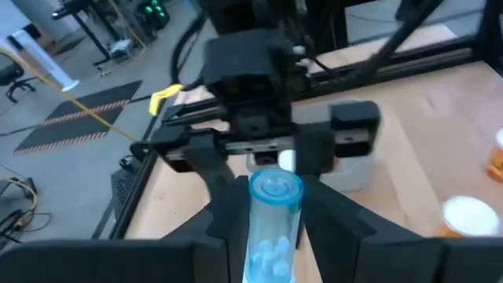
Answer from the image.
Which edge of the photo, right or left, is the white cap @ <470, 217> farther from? left
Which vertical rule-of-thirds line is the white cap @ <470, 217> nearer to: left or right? right
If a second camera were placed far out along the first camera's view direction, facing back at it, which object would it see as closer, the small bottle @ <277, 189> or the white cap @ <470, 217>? the white cap
